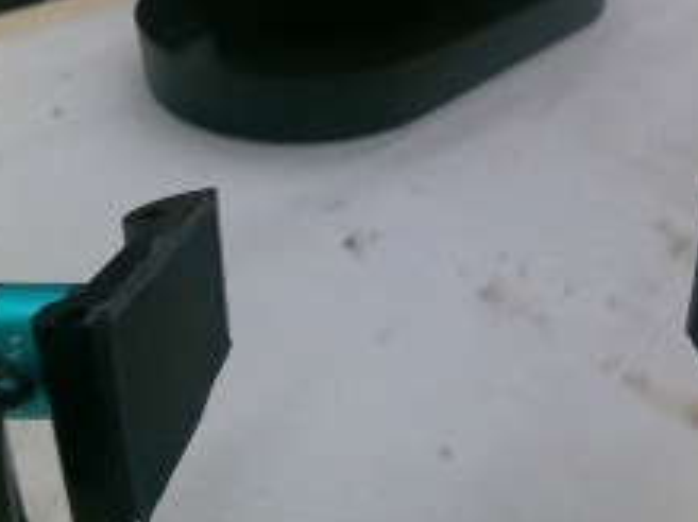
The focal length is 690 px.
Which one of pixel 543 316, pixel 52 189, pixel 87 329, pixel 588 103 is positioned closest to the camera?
pixel 87 329

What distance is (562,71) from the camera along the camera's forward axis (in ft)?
1.101

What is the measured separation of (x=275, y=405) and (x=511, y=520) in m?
0.068

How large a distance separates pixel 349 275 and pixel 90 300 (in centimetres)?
15.8

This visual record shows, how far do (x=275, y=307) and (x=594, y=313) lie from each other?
0.328 ft

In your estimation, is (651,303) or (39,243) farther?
(39,243)

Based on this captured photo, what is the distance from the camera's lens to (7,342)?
8.0 cm

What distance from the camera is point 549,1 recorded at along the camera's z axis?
33.3 cm

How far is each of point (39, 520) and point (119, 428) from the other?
11.7cm

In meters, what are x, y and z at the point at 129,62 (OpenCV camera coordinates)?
(-0.108, -0.098, 0.344)

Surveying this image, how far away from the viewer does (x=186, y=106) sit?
0.293 m

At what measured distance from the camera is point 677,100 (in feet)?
1.034

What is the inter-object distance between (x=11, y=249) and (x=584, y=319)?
0.191 metres

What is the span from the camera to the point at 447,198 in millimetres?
260

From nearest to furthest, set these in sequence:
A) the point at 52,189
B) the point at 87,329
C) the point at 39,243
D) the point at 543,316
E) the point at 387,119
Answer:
the point at 87,329 → the point at 543,316 → the point at 39,243 → the point at 52,189 → the point at 387,119

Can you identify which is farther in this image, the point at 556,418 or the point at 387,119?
the point at 387,119

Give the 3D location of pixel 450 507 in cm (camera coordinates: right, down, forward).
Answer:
(2.5, 6.0, 16.9)

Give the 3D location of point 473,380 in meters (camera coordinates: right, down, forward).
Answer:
(0.036, 0.034, 0.197)

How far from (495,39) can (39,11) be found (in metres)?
0.289

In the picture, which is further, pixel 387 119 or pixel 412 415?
pixel 387 119

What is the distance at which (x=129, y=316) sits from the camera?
73mm

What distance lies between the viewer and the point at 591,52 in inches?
13.85

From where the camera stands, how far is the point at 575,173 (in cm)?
27.1
